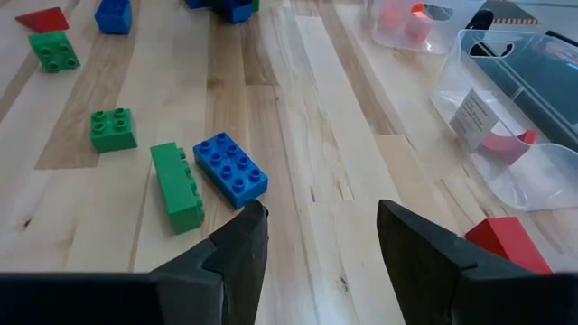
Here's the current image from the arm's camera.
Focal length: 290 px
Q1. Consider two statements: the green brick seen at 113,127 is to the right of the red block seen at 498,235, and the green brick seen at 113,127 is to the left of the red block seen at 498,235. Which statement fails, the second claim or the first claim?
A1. the first claim

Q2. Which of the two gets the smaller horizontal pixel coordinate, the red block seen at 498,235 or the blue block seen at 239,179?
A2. the blue block

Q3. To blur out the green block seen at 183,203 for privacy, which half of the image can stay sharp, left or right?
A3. right

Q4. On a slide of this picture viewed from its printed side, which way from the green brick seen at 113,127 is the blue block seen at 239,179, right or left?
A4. right

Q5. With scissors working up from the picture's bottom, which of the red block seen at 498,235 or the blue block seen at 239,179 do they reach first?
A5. the red block

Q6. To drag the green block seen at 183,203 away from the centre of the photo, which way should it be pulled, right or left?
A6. left

